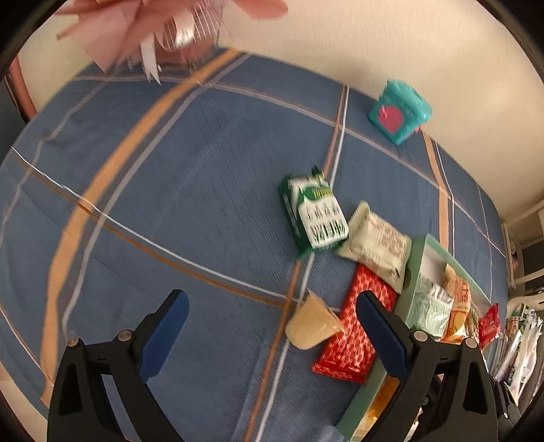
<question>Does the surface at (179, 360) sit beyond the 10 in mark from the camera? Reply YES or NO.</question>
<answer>NO</answer>
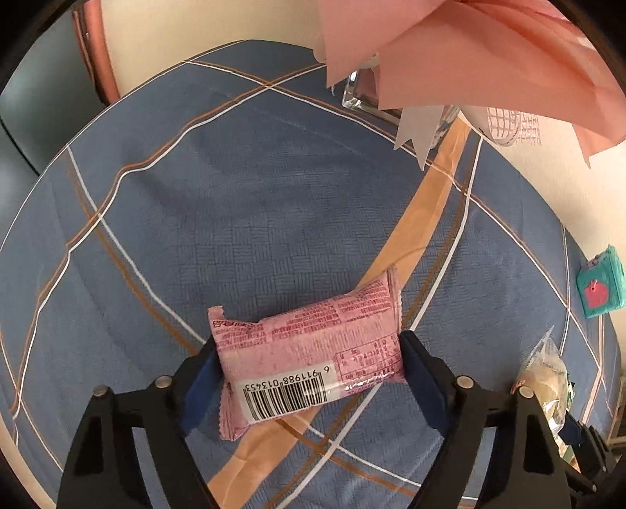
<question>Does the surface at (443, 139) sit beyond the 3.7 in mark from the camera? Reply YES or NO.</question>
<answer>YES</answer>
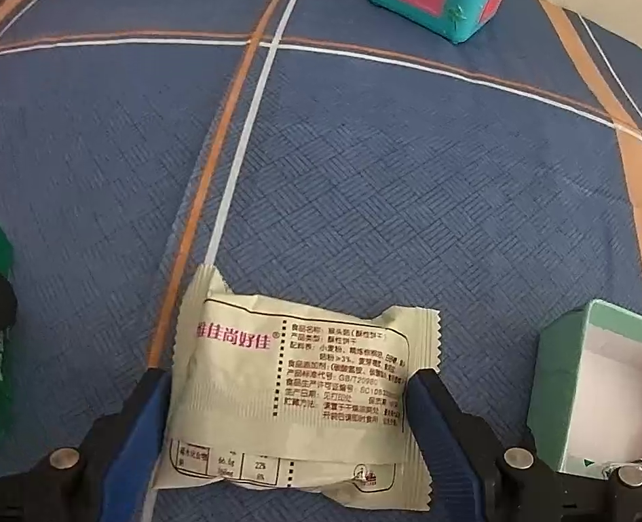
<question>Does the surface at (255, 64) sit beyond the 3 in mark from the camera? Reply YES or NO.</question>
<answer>YES</answer>
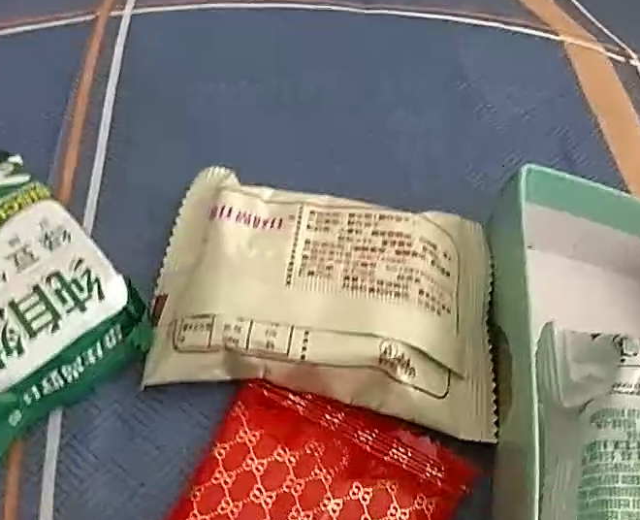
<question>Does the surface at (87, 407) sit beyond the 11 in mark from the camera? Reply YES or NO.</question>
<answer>NO</answer>
